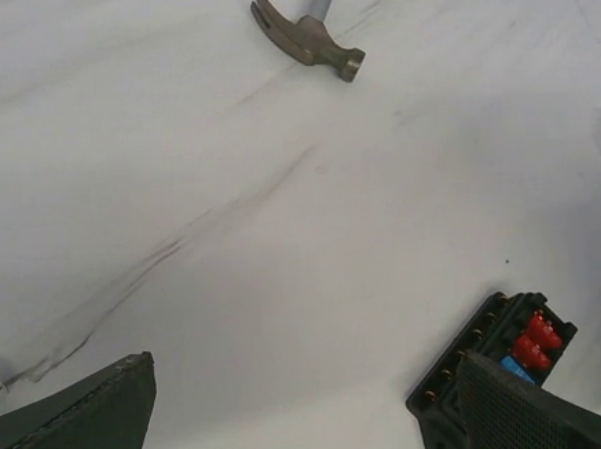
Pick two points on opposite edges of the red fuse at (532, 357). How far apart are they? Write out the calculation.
True span ≈ 1.9 cm
Opposite edges: (516, 341), (543, 368)
Span in the image = √((543 - 516)² + (368 - 341)²) = 38 px
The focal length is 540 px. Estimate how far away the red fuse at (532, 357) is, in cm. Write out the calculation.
Distance from the camera = focal length × true span / span in the image = 540 × 1.9 / 38 = 27.0 cm
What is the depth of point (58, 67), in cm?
28.7
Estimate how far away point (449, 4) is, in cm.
40.5
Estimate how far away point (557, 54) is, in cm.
42.5
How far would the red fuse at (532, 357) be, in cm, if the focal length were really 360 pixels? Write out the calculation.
Distance from the camera = focal length × true span / span in the image = 360 × 1.9 / 38 = 18.0 cm
